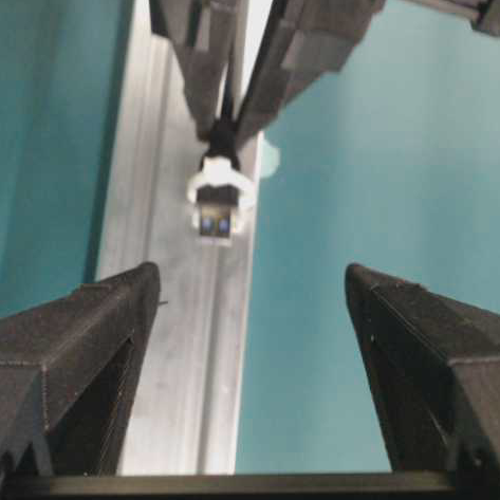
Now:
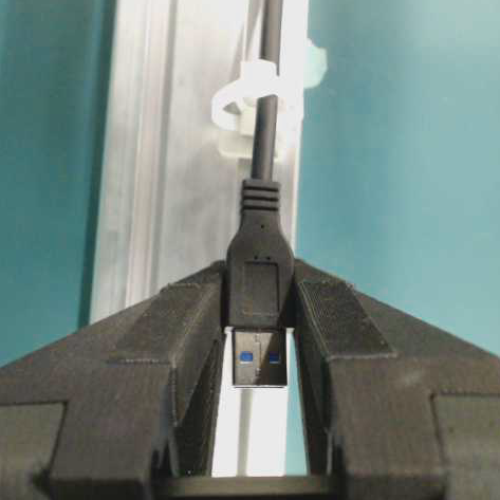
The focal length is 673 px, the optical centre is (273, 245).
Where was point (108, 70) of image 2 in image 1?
[106, 157]
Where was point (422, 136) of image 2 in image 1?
[354, 219]
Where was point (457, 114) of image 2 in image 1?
[382, 203]
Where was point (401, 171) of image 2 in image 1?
[336, 246]
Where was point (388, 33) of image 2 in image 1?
[329, 137]
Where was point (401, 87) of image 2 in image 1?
[338, 180]
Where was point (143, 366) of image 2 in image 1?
on the gripper
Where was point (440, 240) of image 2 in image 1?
hidden
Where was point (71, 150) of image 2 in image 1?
[73, 219]
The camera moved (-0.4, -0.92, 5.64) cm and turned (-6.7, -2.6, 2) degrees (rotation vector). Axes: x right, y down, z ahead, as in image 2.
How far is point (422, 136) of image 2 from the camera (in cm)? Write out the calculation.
Match in image 1: (354, 219)
Lens distortion: small
With the camera's turn undone = (354, 219) rotated by (6.7, 2.6, -2) degrees = (384, 136)
Parallax in x = 384 - 422 = -38 px
Pixels from centre = 384 - 273 = 111 px
Depth = (focal length × move right - pixels from centre × move ahead) / parallax = (673 × (-0.4) - 111 × 5.64) / (-38) = (-269.2 - 626.04) / (-38) = -895.24 / (-38) = 23.6 cm
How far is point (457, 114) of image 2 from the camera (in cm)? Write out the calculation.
Match in image 1: (382, 203)
Lens distortion: small
With the camera's turn undone = (382, 203) rotated by (6.7, 2.6, -2) degrees = (413, 118)
Parallax in x = 413 - 457 = -44 px
Pixels from centre = 413 - 273 = 140 px
Depth = (focal length × move right - pixels from centre × move ahead) / parallax = (673 × (-0.4) - 140 × 5.64) / (-44) = (-269.2 - 789.6) / (-44) = -1058.8 / (-44) = 24.1 cm
